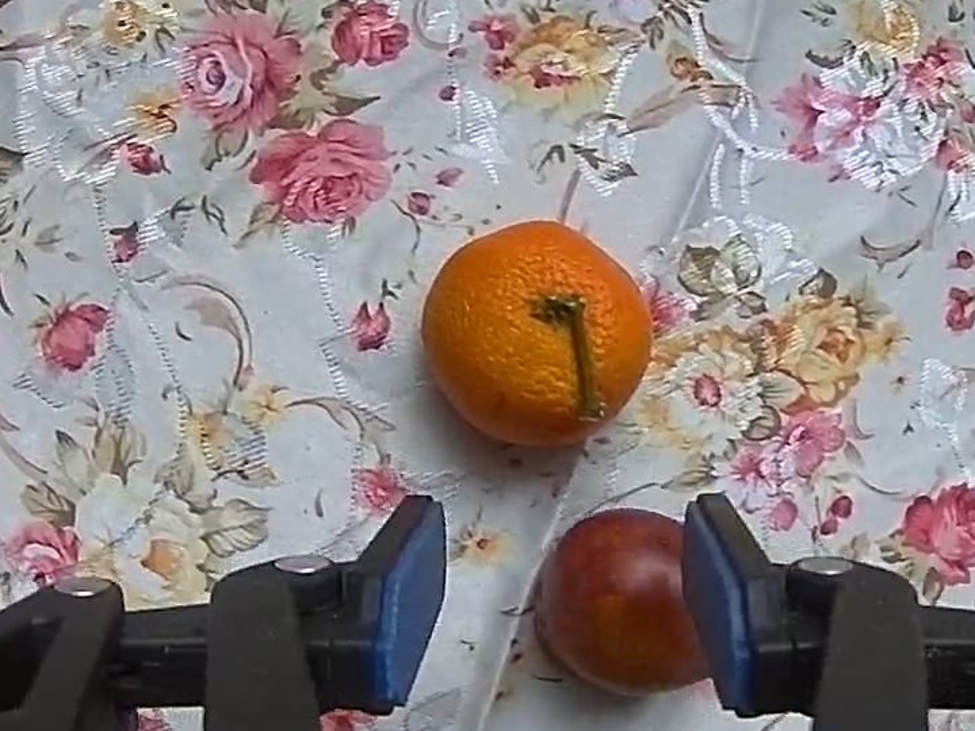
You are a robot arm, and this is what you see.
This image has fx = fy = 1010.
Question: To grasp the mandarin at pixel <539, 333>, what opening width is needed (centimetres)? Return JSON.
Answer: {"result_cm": 4.3}

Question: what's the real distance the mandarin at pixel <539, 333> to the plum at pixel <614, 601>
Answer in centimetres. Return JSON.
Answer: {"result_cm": 5.0}

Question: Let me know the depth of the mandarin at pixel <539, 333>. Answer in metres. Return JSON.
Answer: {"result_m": 0.181}

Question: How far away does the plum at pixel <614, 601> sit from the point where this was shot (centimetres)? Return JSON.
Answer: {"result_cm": 17.5}

